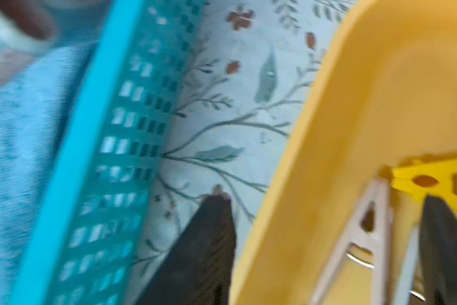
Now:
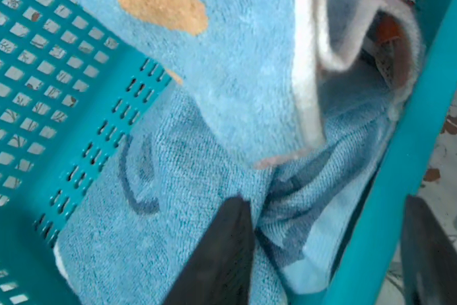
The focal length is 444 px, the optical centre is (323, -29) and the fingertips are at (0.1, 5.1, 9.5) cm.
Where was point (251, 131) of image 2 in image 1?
out of view
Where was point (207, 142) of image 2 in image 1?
out of view
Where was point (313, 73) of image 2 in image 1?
out of view
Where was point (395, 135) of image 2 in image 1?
[112, 15]
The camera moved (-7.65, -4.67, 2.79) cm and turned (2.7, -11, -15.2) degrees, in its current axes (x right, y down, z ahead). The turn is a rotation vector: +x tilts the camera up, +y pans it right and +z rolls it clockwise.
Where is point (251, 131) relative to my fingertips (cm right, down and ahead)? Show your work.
Match in image 1: out of view, so can't triangulate
Depth by eye ≈ 14.7 cm
Right of the camera ≈ -2.4 cm
Down from the camera ≈ 5.0 cm
From the fingertips = (right, down, depth) − fingertips = (-2.4, 5.0, 14.7) − (0.1, 5.1, 9.5) = (-2.5, -0.1, 5.2) cm
Between the fingers? no
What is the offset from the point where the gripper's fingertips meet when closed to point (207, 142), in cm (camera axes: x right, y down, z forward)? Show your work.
Match in image 1: out of view, so can't triangulate
Depth by eye ≈ 20.1 cm
Right of the camera ≈ -5.3 cm
Down from the camera ≈ 7.2 cm
From the fingertips = (right, down, depth) − fingertips = (-5.3, 7.2, 20.1) − (0.1, 5.1, 9.5) = (-5.4, 2.1, 10.6) cm
Between the fingers? no
